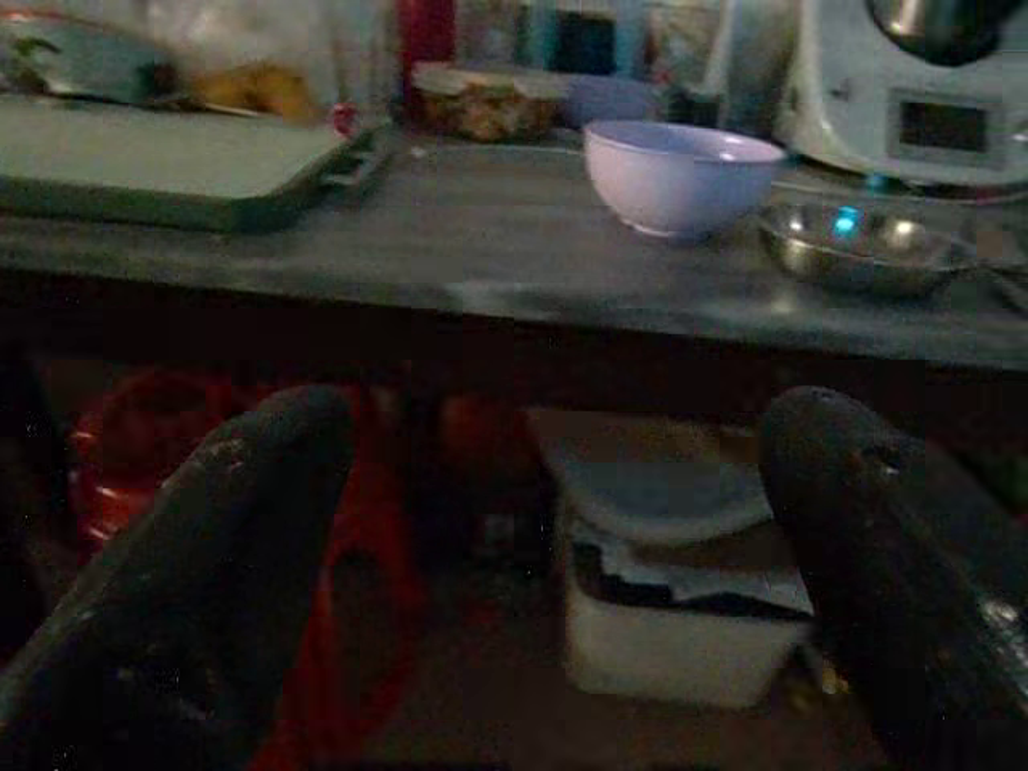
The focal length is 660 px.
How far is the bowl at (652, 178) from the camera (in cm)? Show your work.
Real span: about 11.6 cm
Edge pixels: (588, 169), (763, 194)
Apparent span = sqrt((763 - 588)^2 + (194 - 169)^2) = 177 px
Depth = focal length * real span / apparent span = 660 * 11.6 / 177 = 43.3 cm
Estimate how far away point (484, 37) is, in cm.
71.3
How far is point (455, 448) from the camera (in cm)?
95.2
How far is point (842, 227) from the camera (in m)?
0.44
